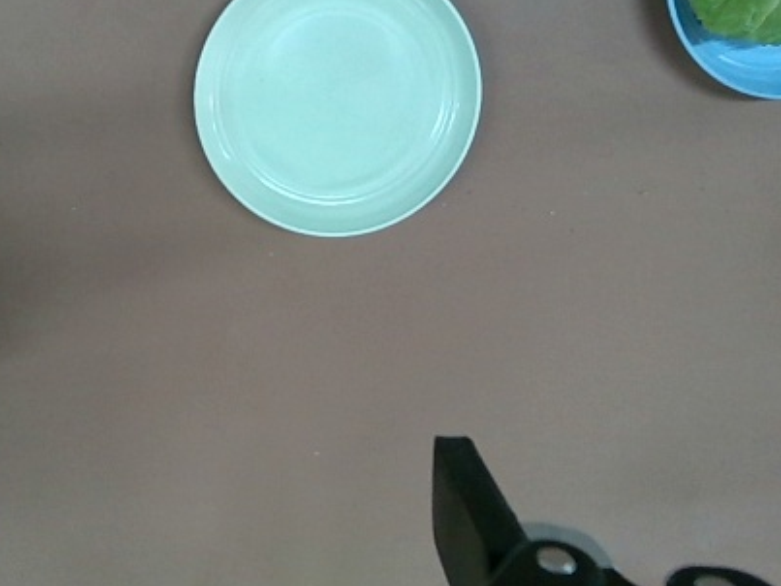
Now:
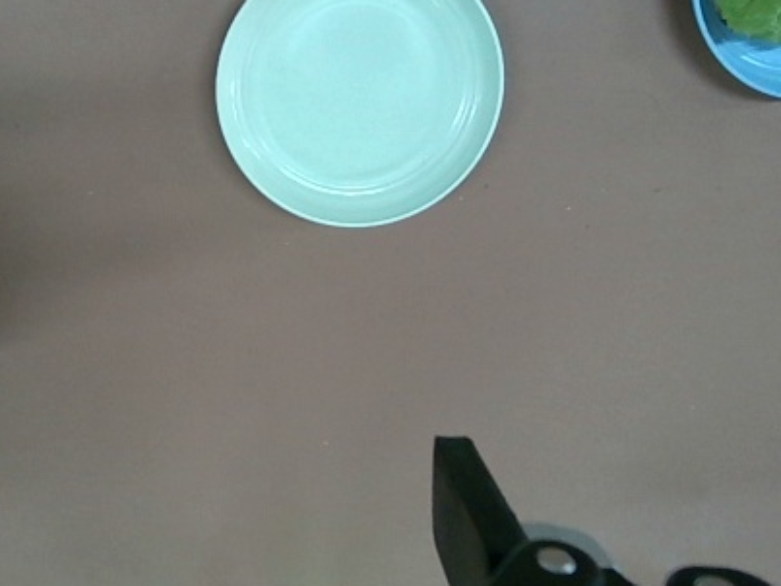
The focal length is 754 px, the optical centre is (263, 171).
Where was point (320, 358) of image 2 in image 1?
[308, 368]
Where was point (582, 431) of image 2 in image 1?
[574, 436]
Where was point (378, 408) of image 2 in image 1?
[369, 417]
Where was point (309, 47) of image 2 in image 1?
[286, 58]
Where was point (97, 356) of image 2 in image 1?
[86, 371]
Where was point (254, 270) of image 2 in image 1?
[240, 282]
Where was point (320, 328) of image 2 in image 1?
[307, 339]
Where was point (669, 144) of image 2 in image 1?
[651, 146]
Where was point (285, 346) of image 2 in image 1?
[273, 357]
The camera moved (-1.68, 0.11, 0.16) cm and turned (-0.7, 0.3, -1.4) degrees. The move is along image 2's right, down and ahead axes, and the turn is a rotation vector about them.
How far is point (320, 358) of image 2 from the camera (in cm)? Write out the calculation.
Same point in image 1: (308, 368)
Lens distortion: small
Without the rotation = (308, 368) rotated by (0.7, -0.3, 1.4) degrees = (299, 359)
Shift in x = 299 − 320 = -21 px
Pixels from centre = 299 − 263 = 36 px
Depth = (focal length × move right − pixels from centre × move ahead) ÷ shift = (754 × (-1.68) − 36 × 0.16) ÷ (-21) = (-1266.72 − 5.76) ÷ (-21) = -1272.48 ÷ (-21) = 60.6 cm
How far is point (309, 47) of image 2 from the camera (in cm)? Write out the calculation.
Same point in image 1: (286, 58)
Lens distortion: small
Without the rotation = (286, 58) rotated by (0.7, -0.3, 1.4) degrees = (285, 49)
Shift in x = 285 − 309 = -24 px
Pixels from centre = 285 − 263 = 22 px
Depth = (focal length × move right − pixels from centre × move ahead) ÷ shift = (754 × (-1.68) − 22 × 0.16) ÷ (-24) = (-1266.72 − 3.52) ÷ (-24) = -1270.24 ÷ (-24) = 52.9 cm
